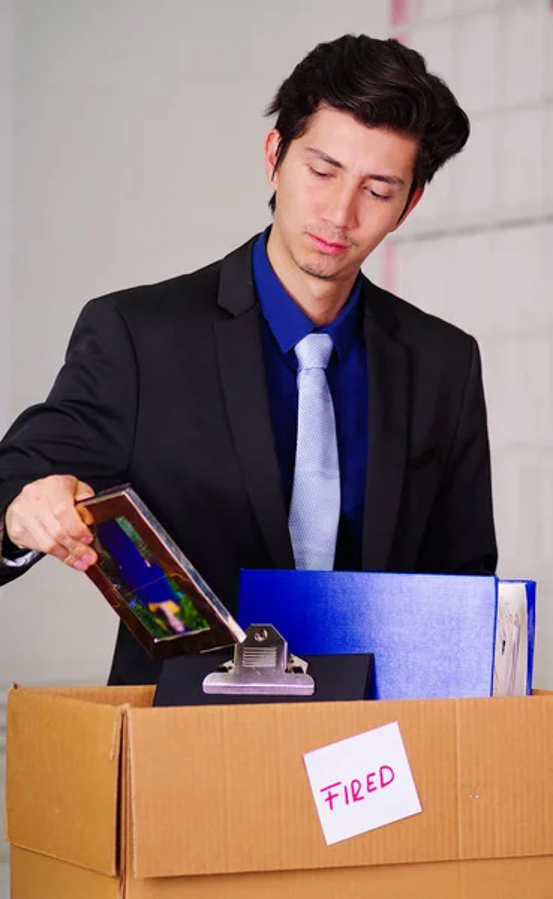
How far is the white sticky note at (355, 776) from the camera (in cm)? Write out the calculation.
Edge pixels: (313, 800), (410, 766)
Physical size ~ 11.0 cm
Size in pixels = sqrt((410 - 313)**2 + (800 - 766)**2) = 103 px
Focal length ~ 2930 px
Depth = focal length * physical size / size in pixels = 2930 * 11.0 / 103 = 312.9 cm
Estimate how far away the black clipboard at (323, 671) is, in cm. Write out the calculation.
Edge pixels: (159, 681), (374, 674)
Physical size ~ 24.1 cm
Size in pixels = sqrt((374 - 159)**2 + (681 - 674)**2) = 215 px
Depth = focal length * physical size / size in pixels = 2930 * 24.1 / 215 = 328.4 cm
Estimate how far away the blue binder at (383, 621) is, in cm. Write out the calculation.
Edge pixels: (239, 623), (534, 631)
Physical size ~ 33.8 cm
Size in pixels = sqrt((534 - 239)**2 + (631 - 623)**2) = 295 px
Depth = focal length * physical size / size in pixels = 2930 * 33.8 / 295 = 335.7 cm
